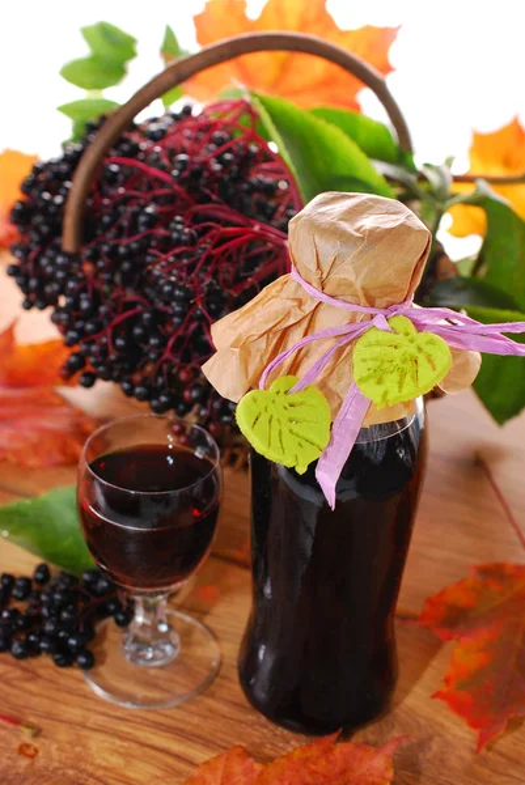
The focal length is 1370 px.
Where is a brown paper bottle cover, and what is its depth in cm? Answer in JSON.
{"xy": [342, 271], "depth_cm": 47.0}
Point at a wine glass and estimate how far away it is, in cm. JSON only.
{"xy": [151, 554], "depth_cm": 55.9}
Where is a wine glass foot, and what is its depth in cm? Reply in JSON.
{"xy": [156, 671], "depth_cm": 60.5}
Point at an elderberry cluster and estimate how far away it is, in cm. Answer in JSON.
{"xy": [157, 253], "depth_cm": 63.0}
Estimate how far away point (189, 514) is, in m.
0.561
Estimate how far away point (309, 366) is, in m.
0.490
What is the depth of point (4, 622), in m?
0.601
